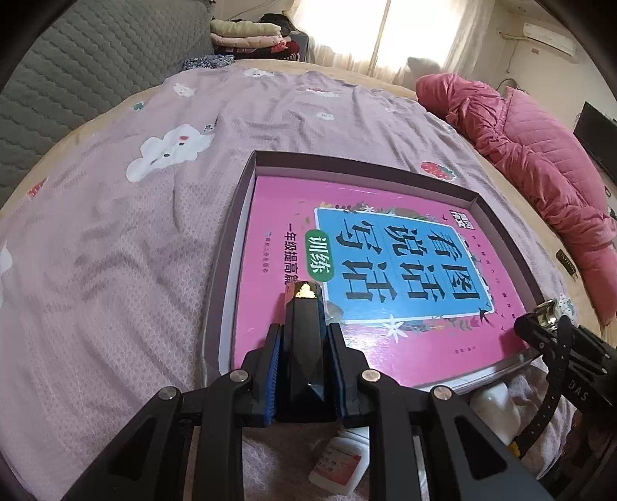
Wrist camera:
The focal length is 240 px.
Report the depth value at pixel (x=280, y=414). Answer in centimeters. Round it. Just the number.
8
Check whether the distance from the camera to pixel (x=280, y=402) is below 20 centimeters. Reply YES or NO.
YES
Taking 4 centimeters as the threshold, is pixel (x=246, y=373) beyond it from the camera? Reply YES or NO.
YES
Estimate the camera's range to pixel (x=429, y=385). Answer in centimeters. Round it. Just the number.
13
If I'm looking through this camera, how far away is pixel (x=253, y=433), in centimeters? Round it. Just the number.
10
